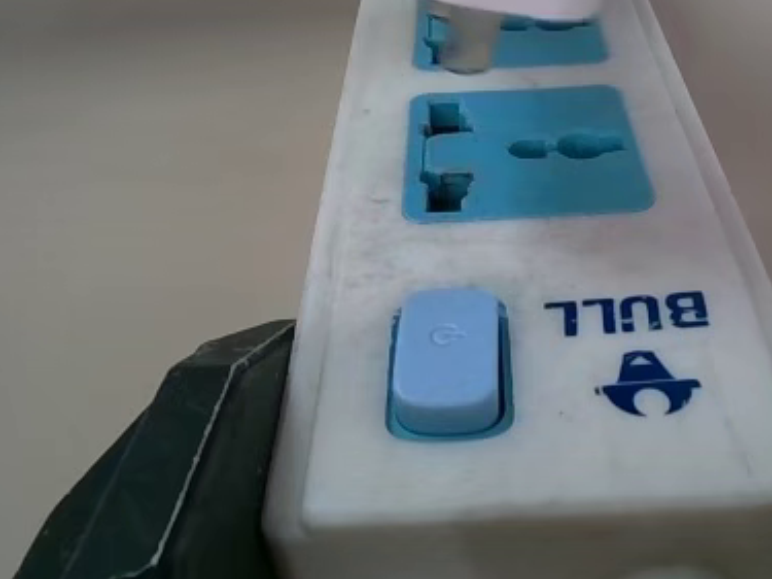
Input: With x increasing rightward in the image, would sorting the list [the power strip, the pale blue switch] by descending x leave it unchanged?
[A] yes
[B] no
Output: A
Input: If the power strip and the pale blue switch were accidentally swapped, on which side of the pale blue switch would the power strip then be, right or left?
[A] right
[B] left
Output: B
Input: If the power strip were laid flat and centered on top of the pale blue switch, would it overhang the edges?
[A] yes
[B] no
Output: A
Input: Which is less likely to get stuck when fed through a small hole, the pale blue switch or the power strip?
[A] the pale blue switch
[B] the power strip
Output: A
